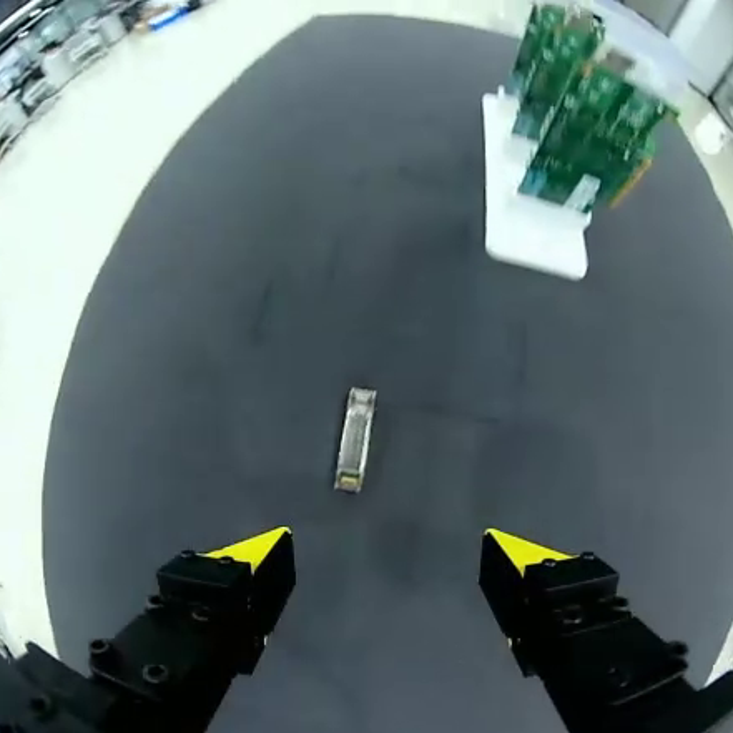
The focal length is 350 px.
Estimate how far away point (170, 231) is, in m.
0.217
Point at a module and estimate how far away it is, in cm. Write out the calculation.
Location: (354, 441)
Endpoints: (346, 490), (363, 387)
Span in the image = √((363 - 346)² + (490 - 387)²) = 104 px
Actual span ≈ 5.9 cm
Depth = focal length · actual span / span in the image = 350 · 5.9 / 104 = 19.9 cm
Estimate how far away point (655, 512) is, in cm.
19.8
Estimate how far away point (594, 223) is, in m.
0.238
